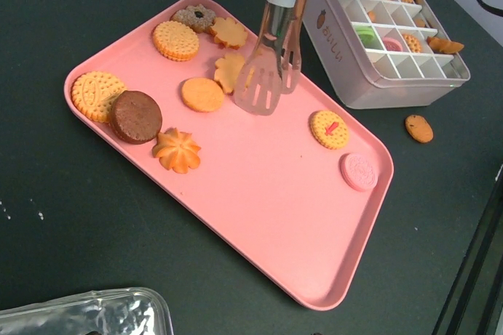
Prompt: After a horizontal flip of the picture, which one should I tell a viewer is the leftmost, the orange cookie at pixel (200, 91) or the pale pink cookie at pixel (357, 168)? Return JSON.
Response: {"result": "the pale pink cookie"}

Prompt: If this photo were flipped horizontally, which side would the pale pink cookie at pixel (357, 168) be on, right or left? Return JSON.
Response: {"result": "left"}

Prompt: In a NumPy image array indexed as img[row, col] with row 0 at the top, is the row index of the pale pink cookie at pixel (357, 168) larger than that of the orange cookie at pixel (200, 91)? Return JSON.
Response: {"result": "yes"}

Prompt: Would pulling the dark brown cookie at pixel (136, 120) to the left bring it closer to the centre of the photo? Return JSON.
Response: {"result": "no"}

